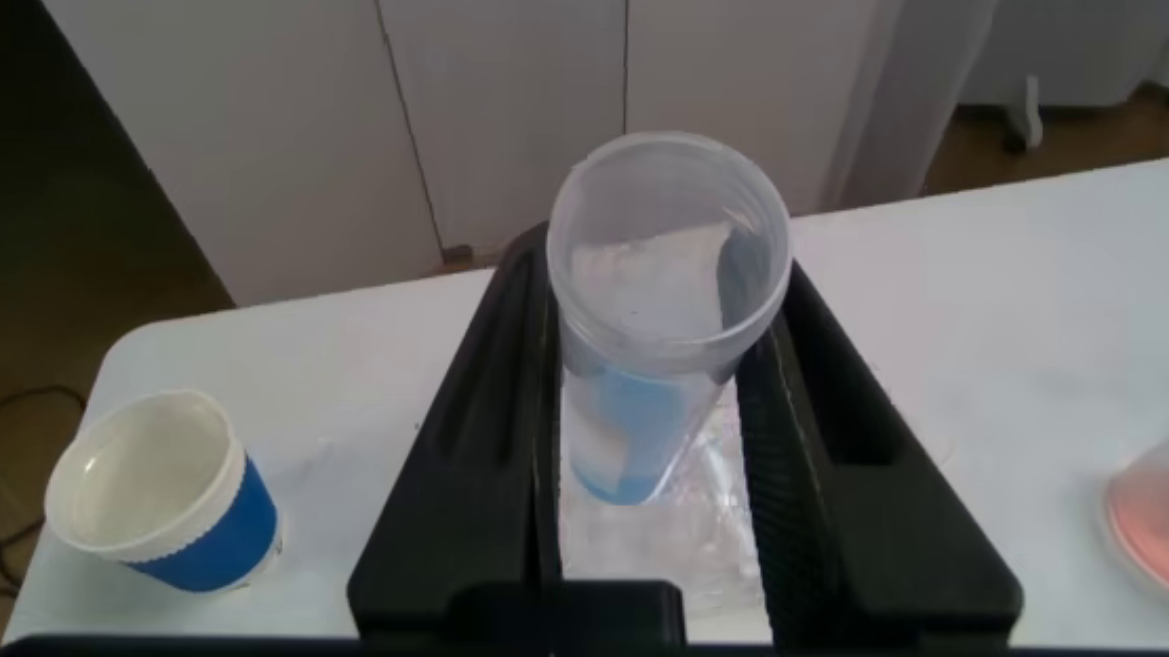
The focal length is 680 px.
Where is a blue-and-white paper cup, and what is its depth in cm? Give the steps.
Location: (159, 502)
Endpoints: (109, 416), (203, 590)
Size in pixels = sqrt((203 - 109)^2 + (590 - 416)^2) = 198 px
True size ≈ 9.5 cm
Depth = focal length * true size / size in pixels = 680 * 9.5 / 198 = 32.6 cm
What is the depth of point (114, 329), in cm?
143.0
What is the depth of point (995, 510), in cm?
35.6
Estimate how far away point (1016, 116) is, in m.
1.627
